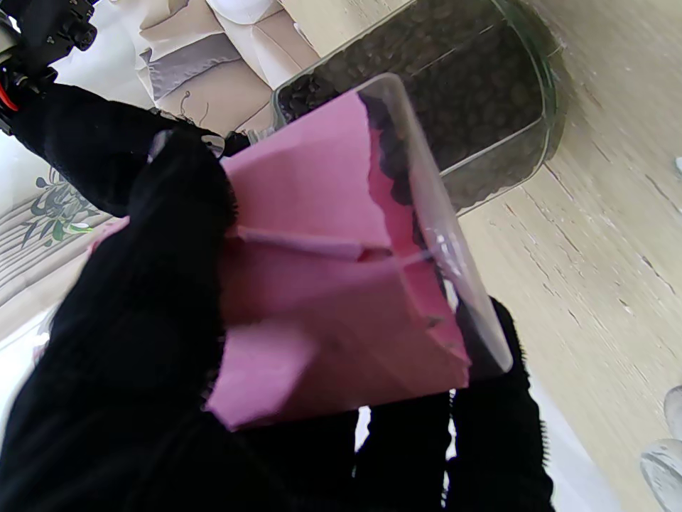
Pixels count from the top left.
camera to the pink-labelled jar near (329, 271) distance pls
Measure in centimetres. Estimated at 8.1 cm.
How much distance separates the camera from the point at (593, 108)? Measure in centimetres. 18.3 cm.
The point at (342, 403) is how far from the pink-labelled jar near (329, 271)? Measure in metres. 0.034 m or so.
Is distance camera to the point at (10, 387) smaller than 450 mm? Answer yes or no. No
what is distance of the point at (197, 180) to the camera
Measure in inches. It's about 2.9 in away.
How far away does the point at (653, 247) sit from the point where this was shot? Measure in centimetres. I'd estimate 19.5 cm.
